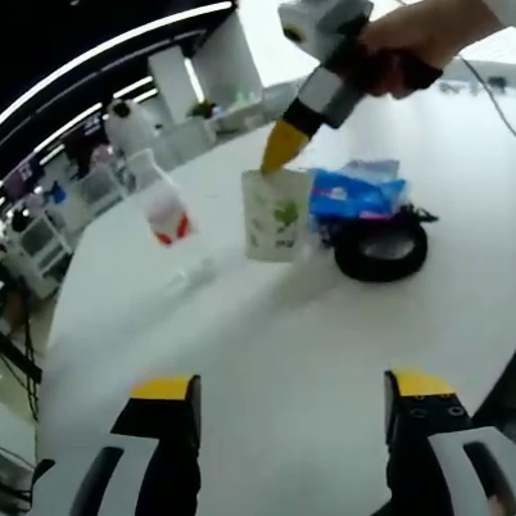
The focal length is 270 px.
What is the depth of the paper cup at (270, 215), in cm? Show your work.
Real size ≈ 5.5 cm
Endpoints: (244, 215), (307, 215)
Apparent size = 307 − 244 = 63 px
Distance from the camera = focal length × real size / apparent size = 270 × 5.5 / 63 = 23.6 cm
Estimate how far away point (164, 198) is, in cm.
28.1
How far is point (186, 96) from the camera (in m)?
4.58
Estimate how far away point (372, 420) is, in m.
0.16
